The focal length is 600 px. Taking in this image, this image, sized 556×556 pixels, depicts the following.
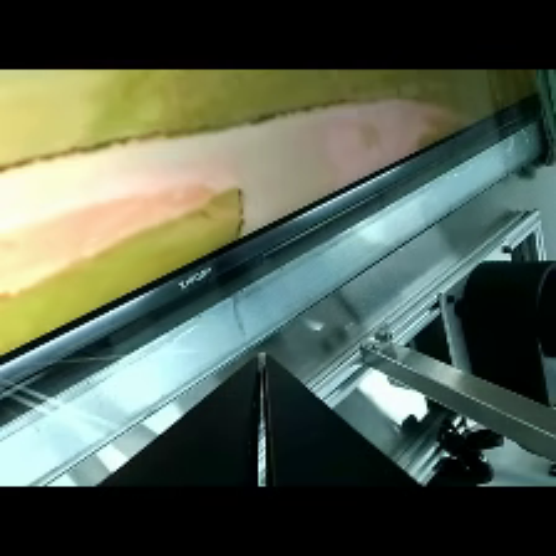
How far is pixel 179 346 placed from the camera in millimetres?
372

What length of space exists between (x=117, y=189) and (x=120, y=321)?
7.6 cm

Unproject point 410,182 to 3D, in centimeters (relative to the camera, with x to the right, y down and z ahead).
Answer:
(13.6, -9.5, 53.6)

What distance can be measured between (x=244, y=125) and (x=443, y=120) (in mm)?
248

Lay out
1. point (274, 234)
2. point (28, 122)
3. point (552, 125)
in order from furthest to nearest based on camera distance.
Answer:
1. point (552, 125)
2. point (274, 234)
3. point (28, 122)

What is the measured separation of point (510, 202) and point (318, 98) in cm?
31.8

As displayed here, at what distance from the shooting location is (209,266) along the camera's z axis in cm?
39.2

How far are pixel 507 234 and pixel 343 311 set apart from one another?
0.271m

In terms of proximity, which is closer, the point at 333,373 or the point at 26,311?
the point at 26,311

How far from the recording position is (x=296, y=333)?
1.452 ft

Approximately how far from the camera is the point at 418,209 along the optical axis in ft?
1.775

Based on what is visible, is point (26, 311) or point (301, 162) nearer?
point (26, 311)

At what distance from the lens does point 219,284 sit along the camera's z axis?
39.6 cm

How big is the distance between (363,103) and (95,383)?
0.311 m

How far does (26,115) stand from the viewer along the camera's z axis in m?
0.303

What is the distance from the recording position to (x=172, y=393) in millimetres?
368

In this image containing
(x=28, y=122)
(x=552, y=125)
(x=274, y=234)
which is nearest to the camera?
(x=28, y=122)

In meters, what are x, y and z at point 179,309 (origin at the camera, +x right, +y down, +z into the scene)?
(-0.050, 0.013, 0.374)

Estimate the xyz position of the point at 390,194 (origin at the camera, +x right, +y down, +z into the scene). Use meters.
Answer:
(0.114, -0.080, 0.516)

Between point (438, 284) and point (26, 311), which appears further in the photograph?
point (438, 284)

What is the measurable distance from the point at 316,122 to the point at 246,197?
92 mm

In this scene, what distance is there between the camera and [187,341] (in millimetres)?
376

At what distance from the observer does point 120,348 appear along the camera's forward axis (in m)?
0.346
